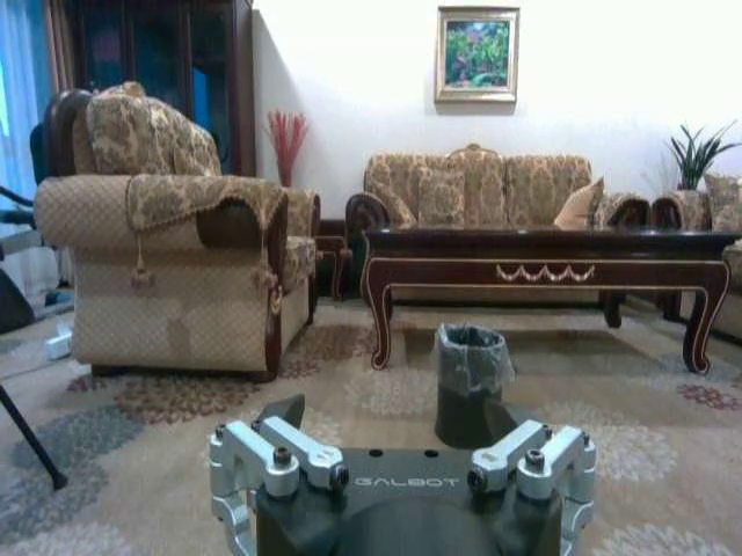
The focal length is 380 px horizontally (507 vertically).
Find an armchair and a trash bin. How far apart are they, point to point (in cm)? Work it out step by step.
Armchair: at (194, 271), depth ≈ 160.5 cm
Trash bin: at (472, 358), depth ≈ 116.3 cm
Difference across the image ≈ 109.6 cm
Depth difference = 160.5 - 116.3 = 44.2 cm
Total distance = sqrt(difference across the image^2 + depth difference^2) = sqrt(109.6^2 + 44.2^2) = 118.2 cm
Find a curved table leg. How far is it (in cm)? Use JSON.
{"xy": [707, 306], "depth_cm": 170.7}
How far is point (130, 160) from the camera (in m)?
1.603
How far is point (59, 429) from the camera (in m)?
1.299
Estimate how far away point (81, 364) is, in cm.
178.6
